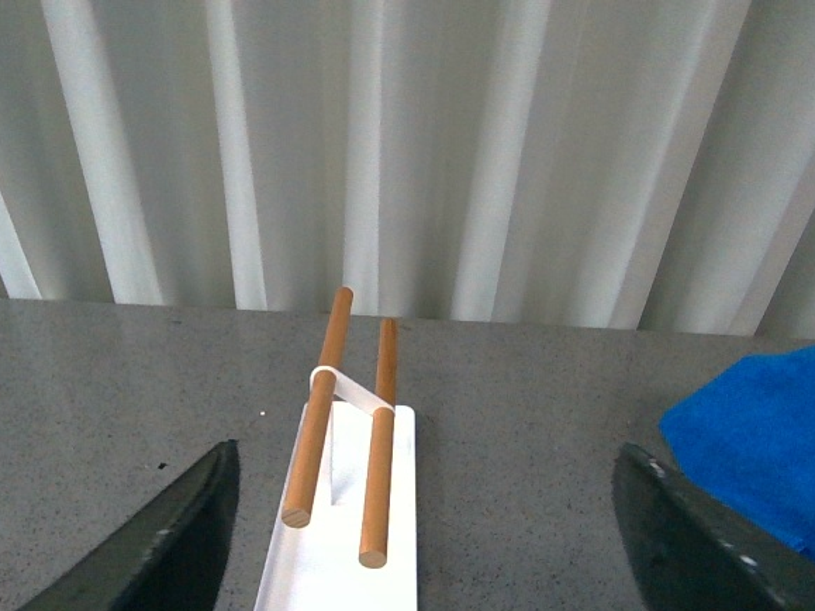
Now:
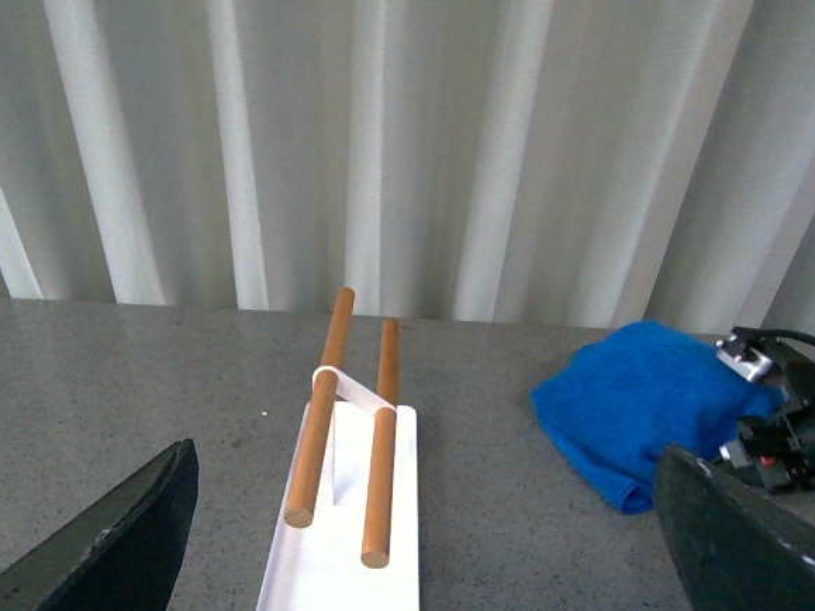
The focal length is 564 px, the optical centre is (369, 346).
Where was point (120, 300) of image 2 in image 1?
[118, 300]
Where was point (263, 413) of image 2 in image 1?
[262, 412]
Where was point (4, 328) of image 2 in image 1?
[3, 329]
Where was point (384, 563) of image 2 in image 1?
[382, 563]
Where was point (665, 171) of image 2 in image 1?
[662, 170]
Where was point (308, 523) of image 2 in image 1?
[306, 522]
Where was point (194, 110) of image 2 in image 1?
[193, 110]
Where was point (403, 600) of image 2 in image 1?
[401, 600]
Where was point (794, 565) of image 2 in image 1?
on the gripper
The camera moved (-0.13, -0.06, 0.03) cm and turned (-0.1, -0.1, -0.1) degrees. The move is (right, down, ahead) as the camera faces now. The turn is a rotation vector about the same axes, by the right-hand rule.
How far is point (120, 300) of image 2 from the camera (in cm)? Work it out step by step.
In image 1: (118, 300)
Lens distortion: small
Without the rotation = (118, 300) rotated by (0.1, 0.1, 0.1) degrees = (119, 299)
Shift in x = 119 - 120 = -1 px, too small to triangulate
Depth by eye: about 72.1 cm
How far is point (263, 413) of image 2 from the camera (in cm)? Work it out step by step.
In image 1: (262, 412)
Lens distortion: small
Without the rotation = (262, 412) rotated by (0.1, 0.1, 0.1) degrees = (263, 411)
Shift in y = 411 - 413 = -2 px, too small to triangulate
Depth by eye: about 54.6 cm
